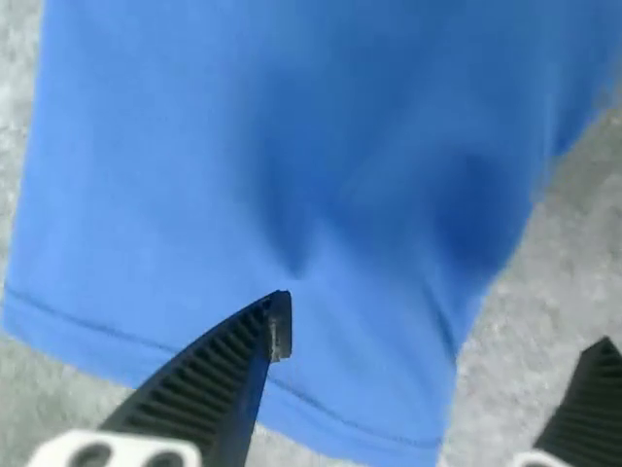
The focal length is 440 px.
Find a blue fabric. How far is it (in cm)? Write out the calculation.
Location: (293, 145)
Edge pixels: (26, 167), (520, 236)
Span in the image = √((520 − 26)² + (236 − 167)²) = 499 px
Physical span ≈ 16.7 cm
Depth = focal length × physical span / span in the image = 440 × 16.7 / 499 = 14.7 cm
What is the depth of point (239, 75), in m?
0.13
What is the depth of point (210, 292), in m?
0.16
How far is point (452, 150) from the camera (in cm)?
13.5
